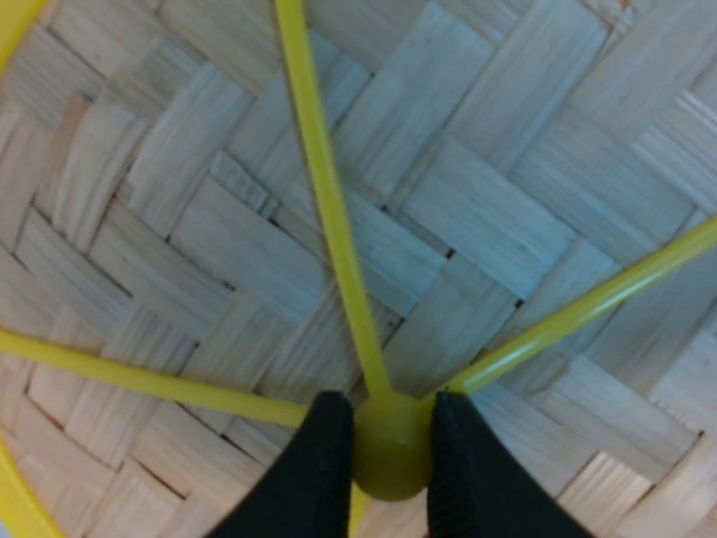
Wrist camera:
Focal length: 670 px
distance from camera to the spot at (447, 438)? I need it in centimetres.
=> roughly 9.9 centimetres
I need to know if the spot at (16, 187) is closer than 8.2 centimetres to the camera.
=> no
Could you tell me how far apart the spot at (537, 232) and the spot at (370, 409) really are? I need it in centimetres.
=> roughly 4.2 centimetres
